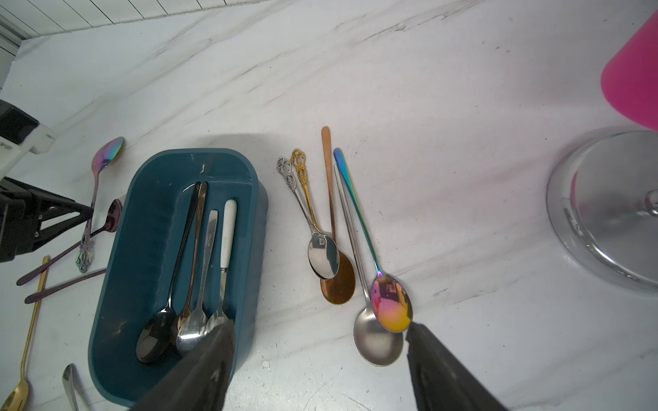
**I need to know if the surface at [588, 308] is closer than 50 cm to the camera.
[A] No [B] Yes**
[B] Yes

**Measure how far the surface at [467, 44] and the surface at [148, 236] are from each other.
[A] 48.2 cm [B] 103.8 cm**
[A] 48.2 cm

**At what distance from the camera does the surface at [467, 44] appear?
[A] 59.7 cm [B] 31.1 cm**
[B] 31.1 cm

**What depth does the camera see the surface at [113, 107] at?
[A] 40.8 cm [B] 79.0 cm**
[A] 40.8 cm

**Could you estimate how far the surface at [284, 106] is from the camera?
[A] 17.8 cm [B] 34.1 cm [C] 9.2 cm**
[B] 34.1 cm

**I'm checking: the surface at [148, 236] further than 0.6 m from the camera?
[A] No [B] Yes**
[A] No

